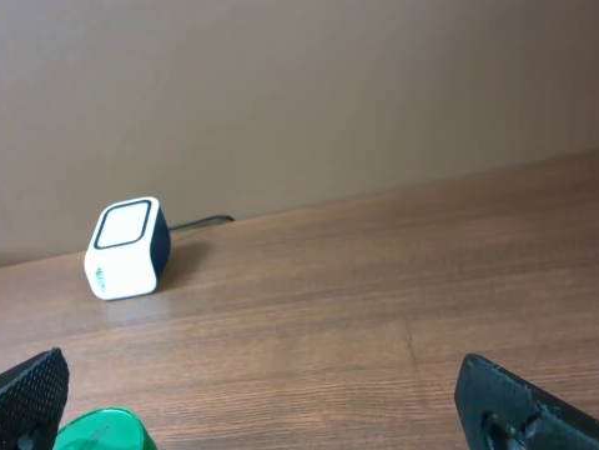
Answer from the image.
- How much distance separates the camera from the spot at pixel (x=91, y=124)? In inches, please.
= 22.5
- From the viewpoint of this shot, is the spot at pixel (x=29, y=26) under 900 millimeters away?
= yes
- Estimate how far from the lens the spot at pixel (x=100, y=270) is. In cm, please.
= 47.8
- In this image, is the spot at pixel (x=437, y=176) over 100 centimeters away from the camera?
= no
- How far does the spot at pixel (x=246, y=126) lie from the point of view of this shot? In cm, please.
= 58.1
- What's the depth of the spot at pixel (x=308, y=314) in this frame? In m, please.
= 0.406
